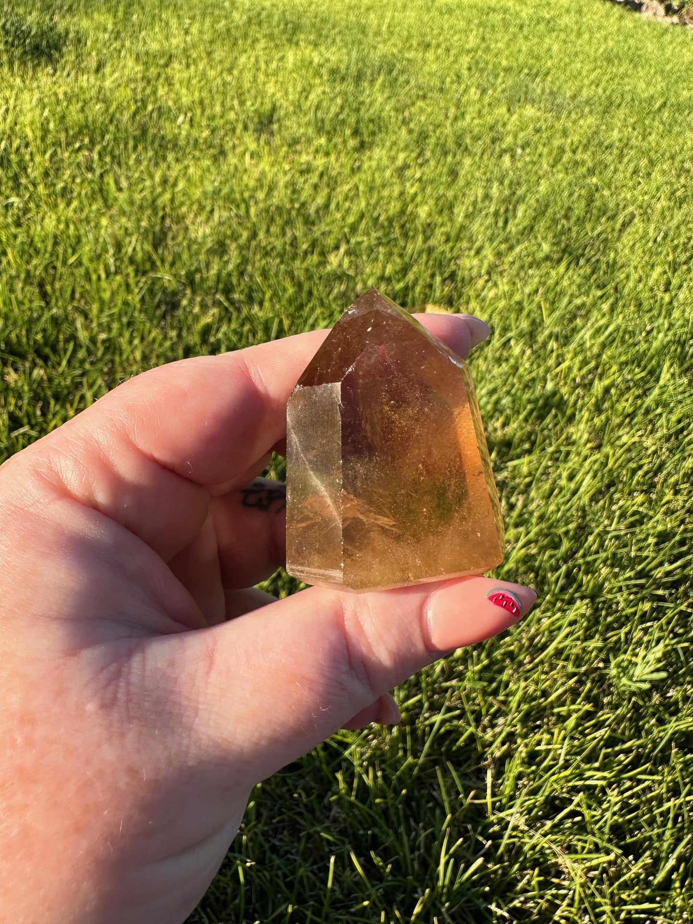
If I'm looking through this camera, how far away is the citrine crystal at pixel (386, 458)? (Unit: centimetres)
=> 21.0
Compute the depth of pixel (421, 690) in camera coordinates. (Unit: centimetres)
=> 27.3
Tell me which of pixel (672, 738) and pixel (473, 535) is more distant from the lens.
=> pixel (672, 738)
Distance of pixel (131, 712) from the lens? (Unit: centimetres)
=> 18.9
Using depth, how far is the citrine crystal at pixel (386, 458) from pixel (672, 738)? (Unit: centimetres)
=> 11.3
